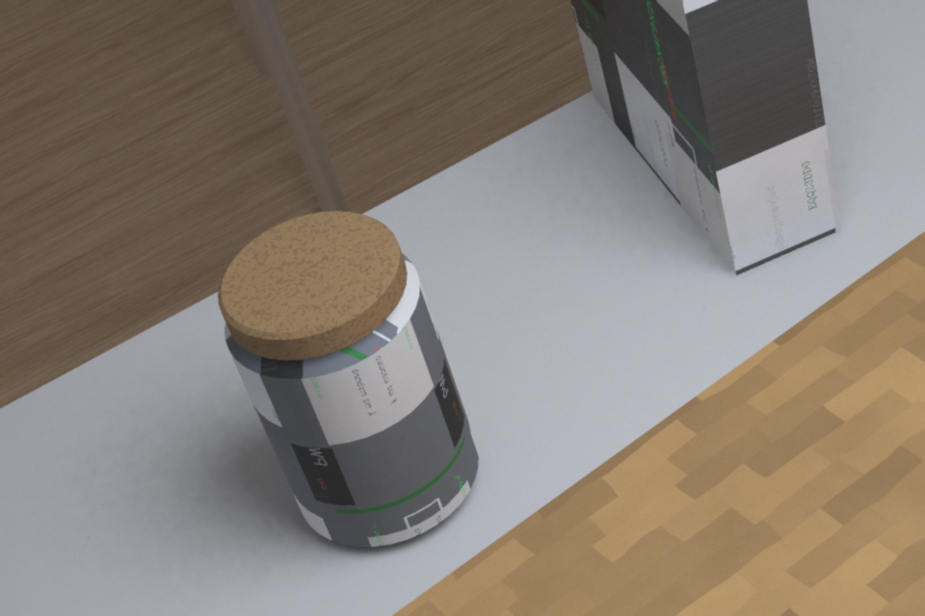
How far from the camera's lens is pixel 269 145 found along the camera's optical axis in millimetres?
2193

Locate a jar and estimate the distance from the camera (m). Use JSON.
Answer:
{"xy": [349, 377], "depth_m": 0.728}

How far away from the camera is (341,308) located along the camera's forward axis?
72.0cm

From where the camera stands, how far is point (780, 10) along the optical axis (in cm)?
79.0

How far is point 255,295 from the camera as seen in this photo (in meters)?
0.739

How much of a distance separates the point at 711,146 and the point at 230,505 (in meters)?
0.266

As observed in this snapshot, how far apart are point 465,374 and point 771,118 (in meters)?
0.181

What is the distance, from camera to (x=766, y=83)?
31.89 inches

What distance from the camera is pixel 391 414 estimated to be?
0.748m

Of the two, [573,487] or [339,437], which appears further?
[573,487]

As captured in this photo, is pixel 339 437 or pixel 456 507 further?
pixel 456 507

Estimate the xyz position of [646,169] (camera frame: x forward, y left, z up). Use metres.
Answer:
(0.945, -0.092, 0.070)

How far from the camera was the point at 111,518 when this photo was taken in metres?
0.852

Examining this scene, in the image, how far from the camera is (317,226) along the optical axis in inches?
30.01

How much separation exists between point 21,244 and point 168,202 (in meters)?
0.177

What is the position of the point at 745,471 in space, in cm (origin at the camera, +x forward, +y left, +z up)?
(78.0, -11.8, -6.8)

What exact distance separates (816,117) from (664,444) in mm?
161

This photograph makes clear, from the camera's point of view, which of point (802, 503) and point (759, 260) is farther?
point (759, 260)
